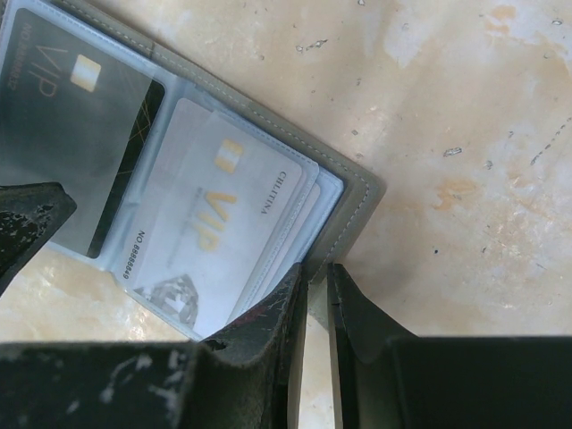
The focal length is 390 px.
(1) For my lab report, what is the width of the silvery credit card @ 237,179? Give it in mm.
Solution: 48 millimeters.
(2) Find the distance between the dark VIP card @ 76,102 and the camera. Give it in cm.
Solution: 14 centimeters.
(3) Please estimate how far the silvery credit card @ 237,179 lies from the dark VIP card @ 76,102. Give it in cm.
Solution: 7 centimeters.
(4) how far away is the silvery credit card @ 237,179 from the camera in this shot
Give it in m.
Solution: 0.14 meters.
